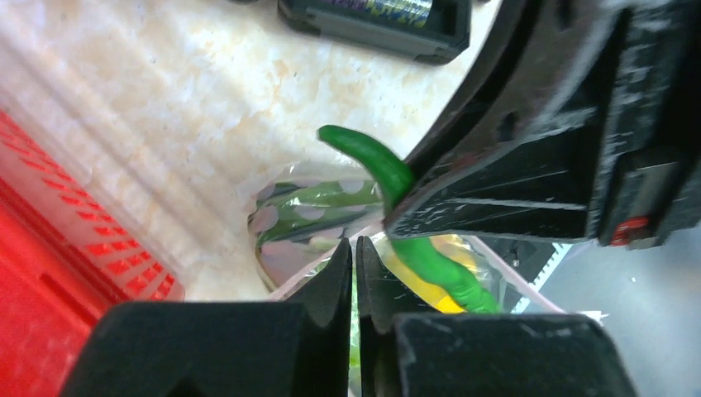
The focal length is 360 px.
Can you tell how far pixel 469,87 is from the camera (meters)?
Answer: 0.122
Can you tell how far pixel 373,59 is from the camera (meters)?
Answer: 0.417
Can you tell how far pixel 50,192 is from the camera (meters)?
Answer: 0.218
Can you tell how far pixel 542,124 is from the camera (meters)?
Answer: 0.089
